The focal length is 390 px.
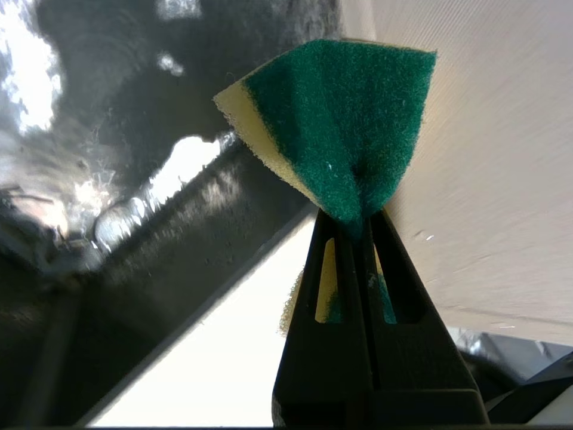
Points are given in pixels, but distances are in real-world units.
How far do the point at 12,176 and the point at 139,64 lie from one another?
12.3 centimetres

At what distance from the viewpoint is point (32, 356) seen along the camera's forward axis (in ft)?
0.936

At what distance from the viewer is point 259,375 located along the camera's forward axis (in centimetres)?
24.4

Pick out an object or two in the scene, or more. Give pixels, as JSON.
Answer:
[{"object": "green-and-yellow sponge", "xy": [337, 120]}]

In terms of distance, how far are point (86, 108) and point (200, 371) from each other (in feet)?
0.686

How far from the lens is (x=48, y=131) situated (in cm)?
29.4

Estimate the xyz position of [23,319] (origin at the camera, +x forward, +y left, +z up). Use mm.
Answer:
(304, 196, -78)

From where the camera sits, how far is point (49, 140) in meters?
0.296

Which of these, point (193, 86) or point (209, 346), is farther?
point (193, 86)

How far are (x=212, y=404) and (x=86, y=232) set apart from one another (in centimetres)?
17.4

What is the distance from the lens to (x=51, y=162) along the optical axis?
30.0cm

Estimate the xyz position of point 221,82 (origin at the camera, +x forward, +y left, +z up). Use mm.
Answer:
(347, 57, 116)

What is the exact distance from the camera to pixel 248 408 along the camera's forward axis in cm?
25.2

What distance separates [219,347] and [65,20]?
0.247 meters

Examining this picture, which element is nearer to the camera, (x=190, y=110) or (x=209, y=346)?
(x=209, y=346)

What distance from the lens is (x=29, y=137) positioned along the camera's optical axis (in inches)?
11.48

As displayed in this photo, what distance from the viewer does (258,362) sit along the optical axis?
0.797ft
